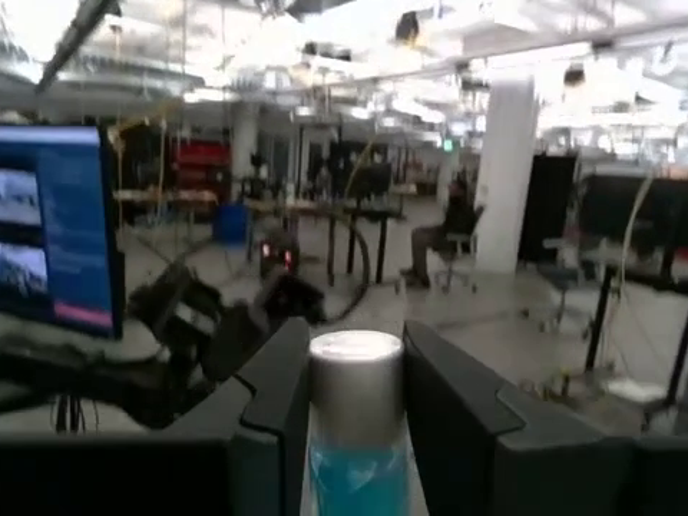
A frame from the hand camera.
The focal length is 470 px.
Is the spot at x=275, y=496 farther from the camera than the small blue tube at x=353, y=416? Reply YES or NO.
NO
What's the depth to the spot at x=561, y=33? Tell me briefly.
4.60 m.
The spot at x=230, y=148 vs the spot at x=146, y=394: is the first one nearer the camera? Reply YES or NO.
NO
